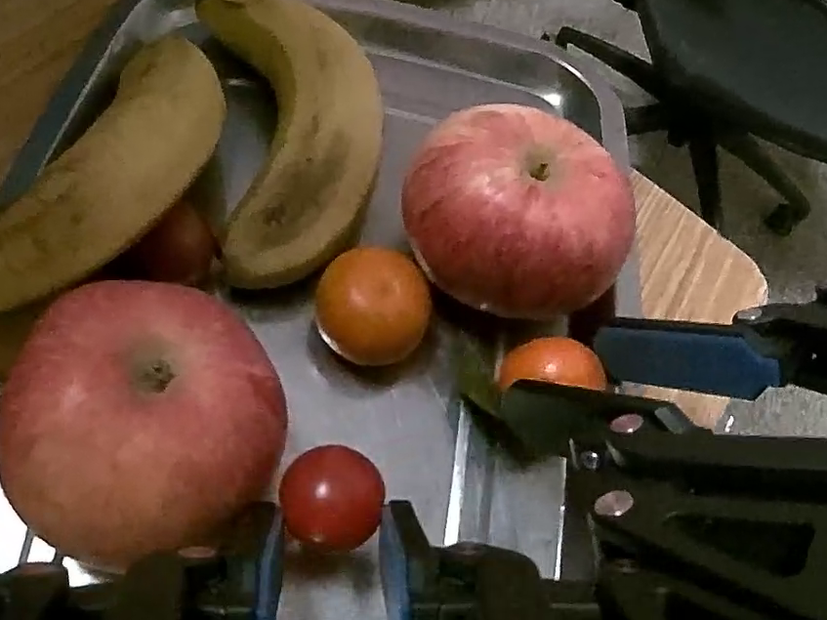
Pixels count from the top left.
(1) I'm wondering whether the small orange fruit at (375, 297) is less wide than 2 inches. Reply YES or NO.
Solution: YES
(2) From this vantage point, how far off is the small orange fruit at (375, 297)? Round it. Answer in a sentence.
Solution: Seen from the camera, the small orange fruit at (375, 297) lies at a depth of 8 inches.
